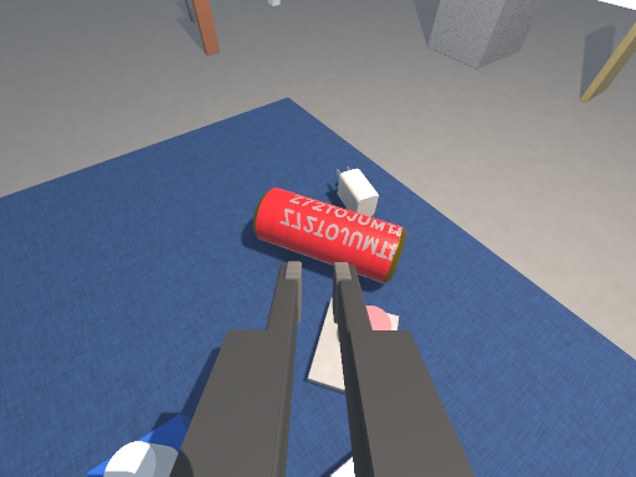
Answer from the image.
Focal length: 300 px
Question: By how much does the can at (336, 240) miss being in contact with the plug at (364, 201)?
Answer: About 1.9 centimetres

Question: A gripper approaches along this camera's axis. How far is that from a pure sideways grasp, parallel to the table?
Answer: About 52°

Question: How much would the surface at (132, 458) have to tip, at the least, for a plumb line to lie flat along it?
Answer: About 90°

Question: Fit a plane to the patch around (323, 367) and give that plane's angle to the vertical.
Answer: About 90°

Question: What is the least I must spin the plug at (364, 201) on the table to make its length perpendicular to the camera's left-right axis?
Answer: About 24°

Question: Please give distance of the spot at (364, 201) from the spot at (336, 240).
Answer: About 7.2 centimetres

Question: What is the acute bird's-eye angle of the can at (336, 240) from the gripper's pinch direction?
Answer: About 23°

